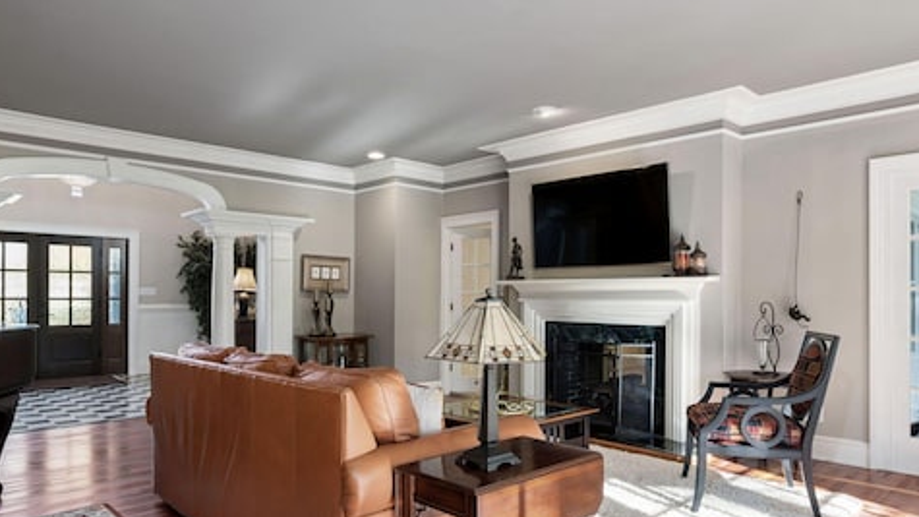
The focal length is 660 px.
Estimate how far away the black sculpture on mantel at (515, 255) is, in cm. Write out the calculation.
Edges: (517, 237), (514, 279)
Real size ≈ 36.0 cm
Size in pixels = √((517 - 514)² + (279 - 237)²) = 42 px
Distance from the camera = focal length × real size / size in pixels = 660 × 36.0 / 42 = 565.7 cm
